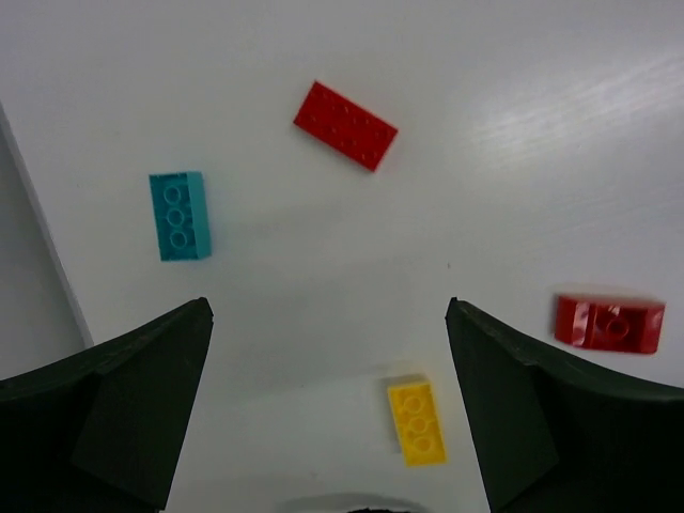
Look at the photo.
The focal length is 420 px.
**Does the left half of the photo contain less or more of the light blue brick seen at (x=180, y=215) than the right half?**
More.

**Suppose the yellow brick seen at (x=417, y=420) slid a tiny bit left within the picture. Would its on-screen distance from the light blue brick seen at (x=180, y=215) grow?**
No.

